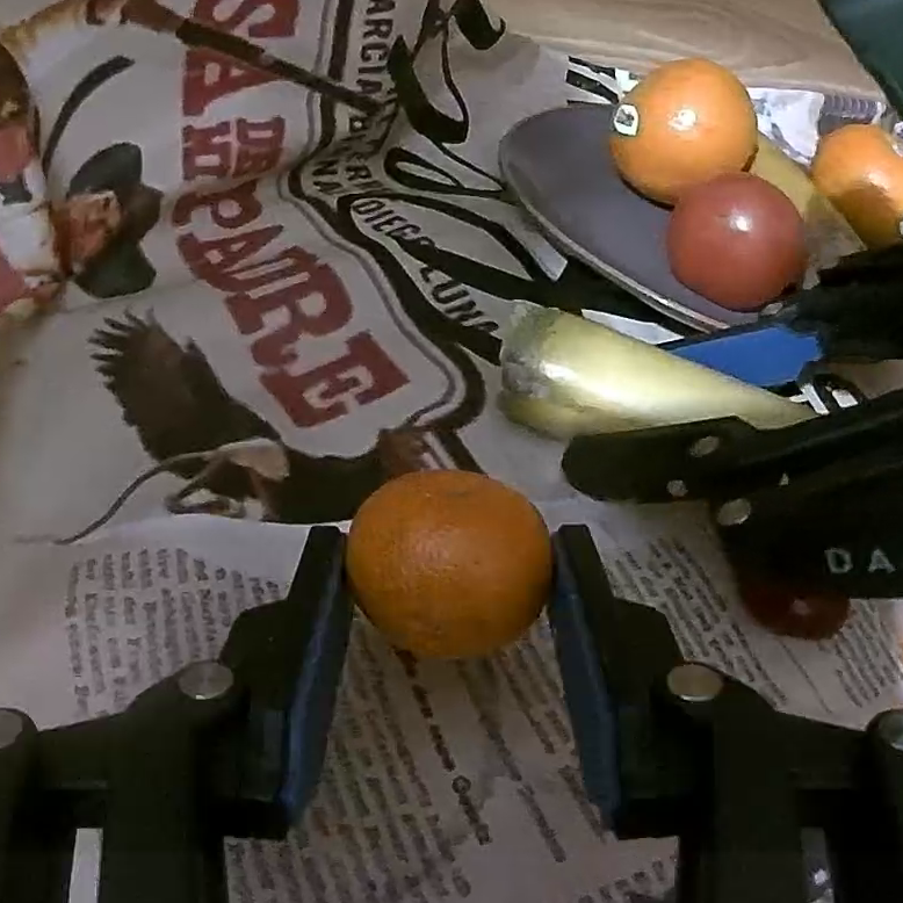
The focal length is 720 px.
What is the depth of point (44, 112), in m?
0.202
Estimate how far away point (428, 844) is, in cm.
10.5
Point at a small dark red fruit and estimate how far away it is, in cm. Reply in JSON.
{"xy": [795, 607], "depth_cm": 14.7}
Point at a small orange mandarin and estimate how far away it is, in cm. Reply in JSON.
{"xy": [449, 561], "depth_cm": 10.2}
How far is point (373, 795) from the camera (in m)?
0.111
